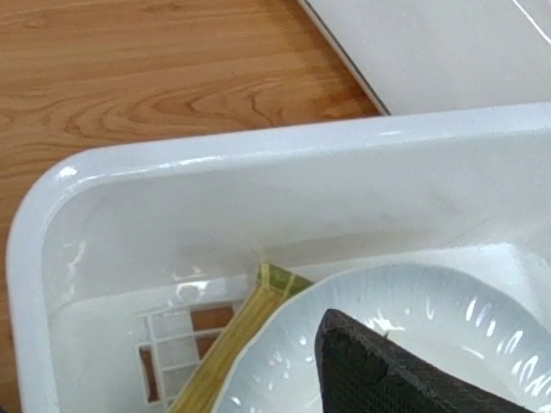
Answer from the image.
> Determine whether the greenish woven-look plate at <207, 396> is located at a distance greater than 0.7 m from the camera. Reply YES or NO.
NO
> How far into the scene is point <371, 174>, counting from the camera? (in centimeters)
The depth is 34.2 cm.
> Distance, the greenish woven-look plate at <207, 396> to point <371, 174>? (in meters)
That's roughly 0.130 m.
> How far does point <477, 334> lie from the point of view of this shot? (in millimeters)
It's 403 mm away.
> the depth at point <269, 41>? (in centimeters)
It's about 52.4 cm away.
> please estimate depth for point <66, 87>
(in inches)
Somewhere near 18.3 in.
